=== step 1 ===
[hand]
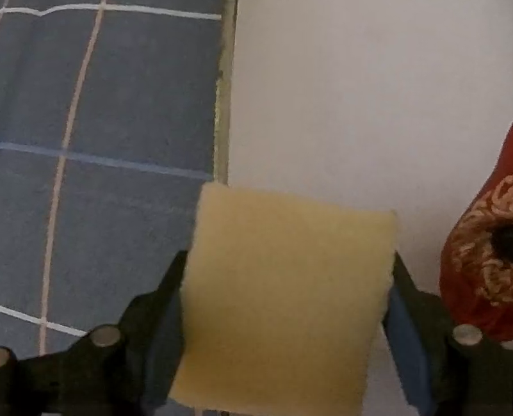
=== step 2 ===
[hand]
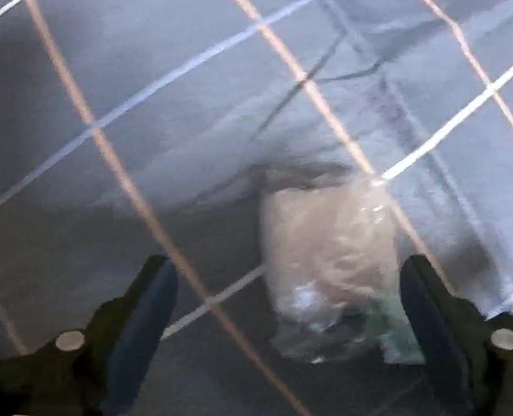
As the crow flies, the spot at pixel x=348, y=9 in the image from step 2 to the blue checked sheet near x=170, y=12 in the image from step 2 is 9 centimeters.
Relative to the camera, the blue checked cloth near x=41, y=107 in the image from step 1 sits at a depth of 20 centimeters.
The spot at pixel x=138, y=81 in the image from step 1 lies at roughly 20 centimeters from the camera.
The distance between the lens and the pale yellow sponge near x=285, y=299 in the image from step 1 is 10 centimeters.
